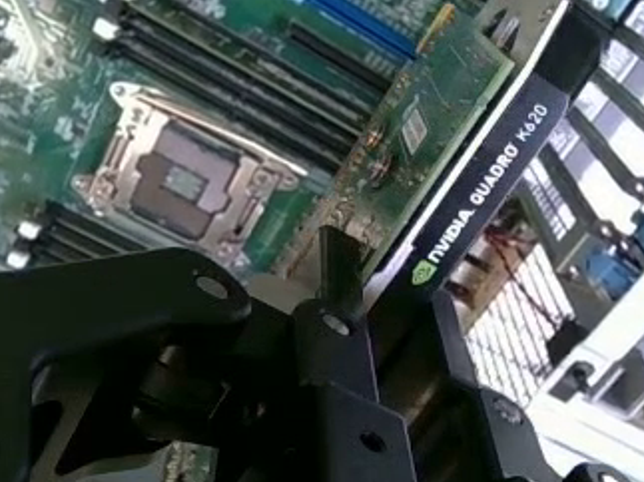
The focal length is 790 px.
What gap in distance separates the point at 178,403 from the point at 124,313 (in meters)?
0.018

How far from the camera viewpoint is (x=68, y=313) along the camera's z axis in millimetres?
90

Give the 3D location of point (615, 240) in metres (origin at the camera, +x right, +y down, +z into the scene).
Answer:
(0.112, 0.000, 0.299)

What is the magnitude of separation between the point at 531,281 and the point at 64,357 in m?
0.308

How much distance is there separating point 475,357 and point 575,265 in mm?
83

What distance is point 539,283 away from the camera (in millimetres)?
356

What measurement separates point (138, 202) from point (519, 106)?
319 millimetres

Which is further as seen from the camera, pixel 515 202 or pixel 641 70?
pixel 515 202

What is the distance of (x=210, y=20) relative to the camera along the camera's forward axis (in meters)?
0.380

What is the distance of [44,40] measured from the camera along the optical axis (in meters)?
0.387

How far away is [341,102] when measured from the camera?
394 mm

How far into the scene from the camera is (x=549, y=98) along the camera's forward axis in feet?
0.417

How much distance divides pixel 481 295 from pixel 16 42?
0.852ft

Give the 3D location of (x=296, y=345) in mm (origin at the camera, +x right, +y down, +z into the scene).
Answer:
(-4, 15, 113)

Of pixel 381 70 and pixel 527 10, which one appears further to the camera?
pixel 381 70

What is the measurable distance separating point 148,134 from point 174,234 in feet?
0.180

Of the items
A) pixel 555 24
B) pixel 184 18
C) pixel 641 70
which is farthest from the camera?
pixel 184 18

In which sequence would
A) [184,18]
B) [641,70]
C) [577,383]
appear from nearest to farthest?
[577,383] < [641,70] < [184,18]

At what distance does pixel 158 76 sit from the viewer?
390 mm

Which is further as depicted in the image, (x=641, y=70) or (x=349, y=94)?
(x=349, y=94)

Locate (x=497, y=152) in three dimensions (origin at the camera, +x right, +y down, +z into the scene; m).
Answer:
(0.028, -0.014, 0.129)

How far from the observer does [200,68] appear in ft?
1.276

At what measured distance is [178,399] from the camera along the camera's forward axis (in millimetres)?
107
